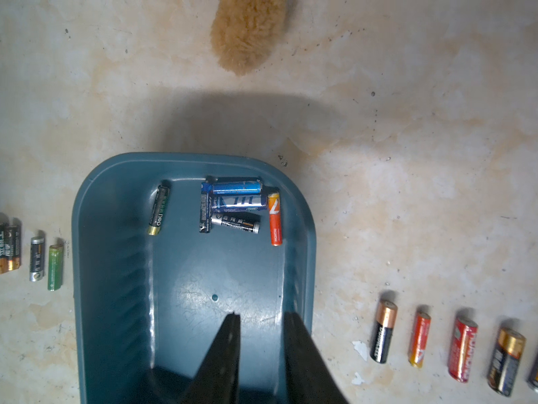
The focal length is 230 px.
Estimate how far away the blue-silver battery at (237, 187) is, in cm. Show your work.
Real size ≈ 4.3 cm
Opposite edges: (211, 189), (262, 186)
Size in the image = √((262 - 211)² + (189 - 186)²) = 51 px
Depth = focal length × real size / size in the image = 230 × 4.3 / 51 = 19.4 cm
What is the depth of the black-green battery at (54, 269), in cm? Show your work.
Real size ≈ 4.4 cm
Opposite edges: (54, 290), (56, 244)
Size in the image = √((56 - 54)² + (290 - 244)²) = 46 px
Depth = focal length × real size / size in the image = 230 × 4.4 / 46 = 22.0 cm
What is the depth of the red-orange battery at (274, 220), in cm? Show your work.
Real size ≈ 4.3 cm
Opposite edges: (273, 192), (276, 245)
Size in the image = √((276 - 273)² + (245 - 192)²) = 53 px
Depth = focal length × real size / size in the image = 230 × 4.3 / 53 = 18.7 cm
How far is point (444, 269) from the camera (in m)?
0.193
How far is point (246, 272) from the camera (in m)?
0.209
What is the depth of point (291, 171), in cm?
19.8
